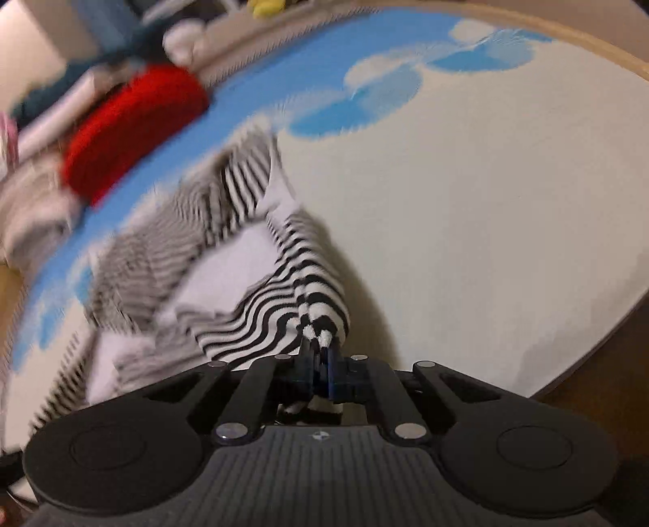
What's the depth of the surface at (x=68, y=207) in this frame? Roughly is fine. 80 cm
Verify: the surface at (x=454, y=494) has smaller depth from the camera than the surface at (x=404, y=239). True or false? true
Compute the depth of the surface at (x=351, y=66) in camera coordinates. Roughly is fine. 59 cm
Does the camera see the surface at (x=342, y=151) from a shorter distance than the surface at (x=140, y=140)? True or false? true
